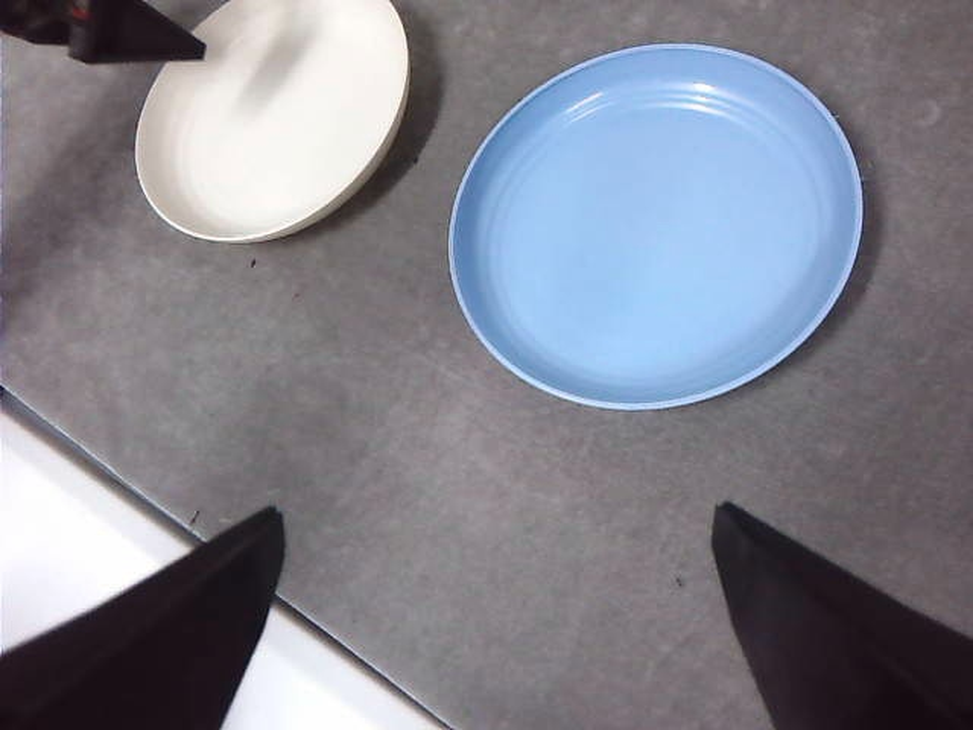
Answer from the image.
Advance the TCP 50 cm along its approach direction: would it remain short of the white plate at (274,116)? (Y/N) N
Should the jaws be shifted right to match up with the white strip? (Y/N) N
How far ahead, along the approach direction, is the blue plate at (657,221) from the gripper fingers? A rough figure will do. 26 cm
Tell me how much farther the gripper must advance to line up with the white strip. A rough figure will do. 24 cm
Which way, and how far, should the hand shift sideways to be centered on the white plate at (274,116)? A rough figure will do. left: 15 cm
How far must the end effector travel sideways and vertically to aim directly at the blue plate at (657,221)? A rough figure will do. right: 8 cm; up: 1 cm
